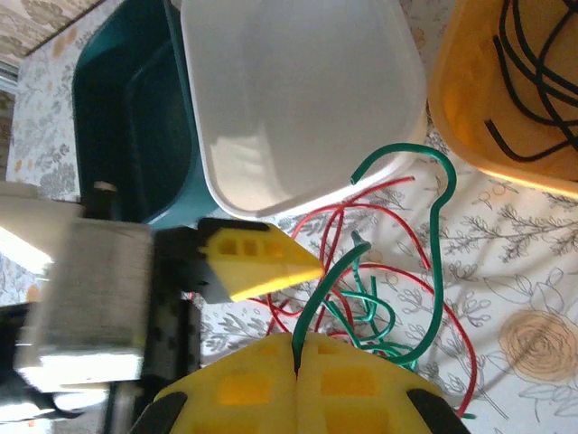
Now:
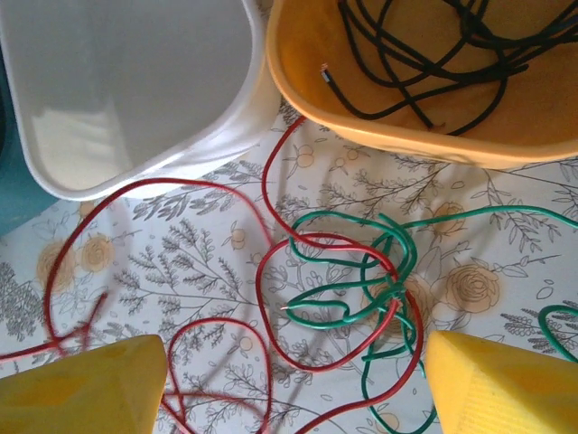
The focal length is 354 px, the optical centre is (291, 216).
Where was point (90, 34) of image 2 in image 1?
[248, 67]
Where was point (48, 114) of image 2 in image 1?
[220, 142]
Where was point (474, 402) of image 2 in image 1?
on the gripper
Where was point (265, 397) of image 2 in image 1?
hidden
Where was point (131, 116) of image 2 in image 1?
[280, 140]
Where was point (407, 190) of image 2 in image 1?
[560, 230]
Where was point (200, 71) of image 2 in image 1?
[345, 102]
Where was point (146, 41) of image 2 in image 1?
[296, 72]
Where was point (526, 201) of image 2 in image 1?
out of view
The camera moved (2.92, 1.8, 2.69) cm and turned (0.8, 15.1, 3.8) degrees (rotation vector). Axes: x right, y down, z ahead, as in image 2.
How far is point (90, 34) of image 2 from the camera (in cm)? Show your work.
Same point in image 1: (248, 67)
Lens distortion: small
With the camera's turn undone = (248, 67) rotated by (-0.8, -15.1, -3.8) degrees = (138, 69)
Parallax in x = 138 - 90 = 48 px
Pixels from centre = 138 - 291 = -153 px
Depth = (focal length * move right - pixels from centre * move ahead) / parallax = (354 * 2.92 - (-153) * 2.69) / 48 = (1033.68 - (-411.57)) / 48 = 1445.25 / 48 = 30.1 cm
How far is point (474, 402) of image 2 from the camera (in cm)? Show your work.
Same point in image 1: it moves with the camera, so can't triangulate
Depth ≈ 7.1 cm
